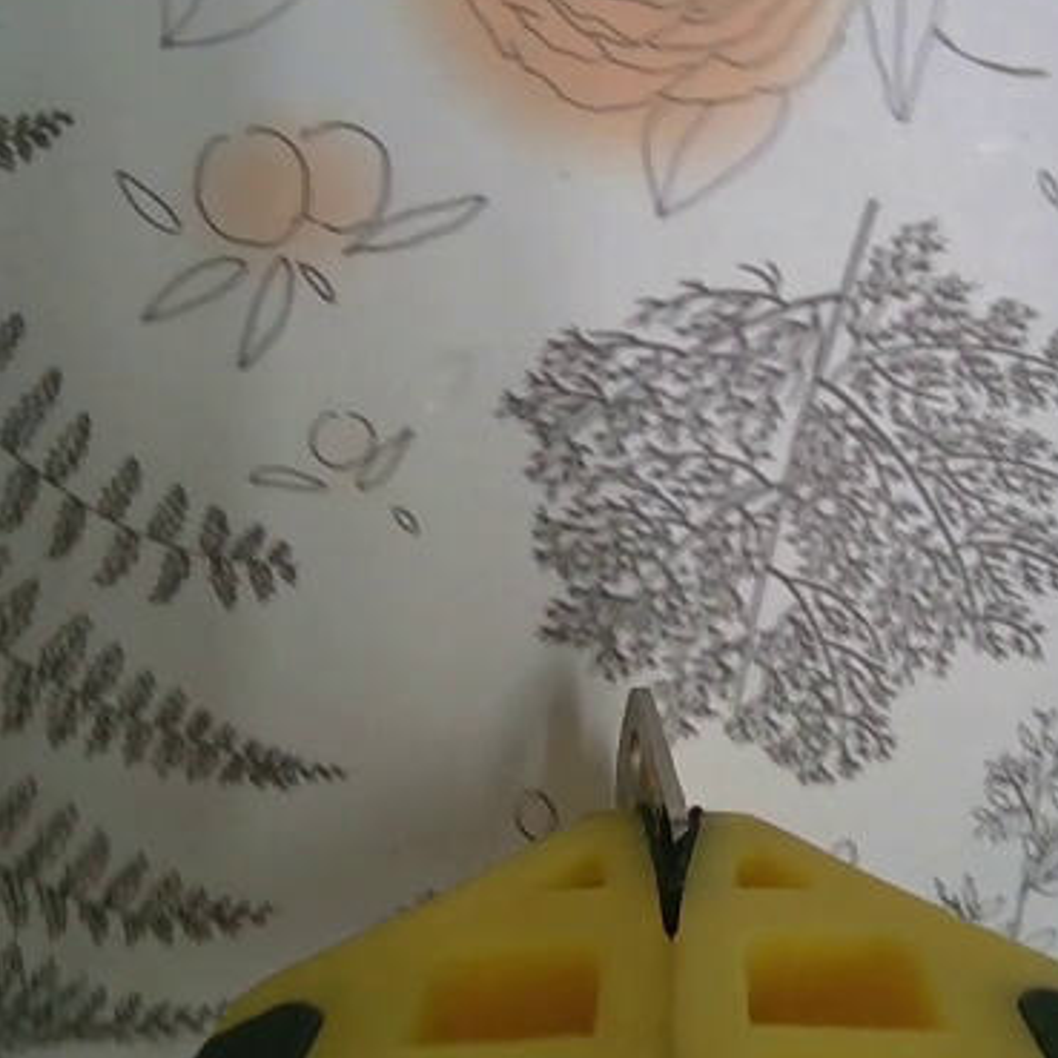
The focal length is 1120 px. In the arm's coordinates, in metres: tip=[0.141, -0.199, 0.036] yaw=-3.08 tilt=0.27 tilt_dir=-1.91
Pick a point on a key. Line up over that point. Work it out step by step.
Key: pixel (643, 761)
Going straight down, the gripper lands at: (646, 762)
Error right in the image ≈ -0.001 m
Error up in the image ≈ 0.001 m
Image right, in the arm's axes = (cos(yaw), sin(yaw)) = (cos(-3.08), sin(-3.08)) = (-0.998, -0.062)
Image up, in the arm's axes = (-sin(yaw), cos(yaw)) = (0.062, -0.998)
Move = error right · image right + error up · image up = -0.001 · (-0.998, -0.062) + 0.001 · (0.062, -0.998) = (0.001, -0.001) m
Goal = tip + move = (0.141, -0.199) + (0.001, -0.001) = (0.142, -0.200) m
Distance to move = √(0.001² + (-0.001)²) = 0.001 m
Lined up already (within 0.02 m)? 0.001 < 0.02, so yes
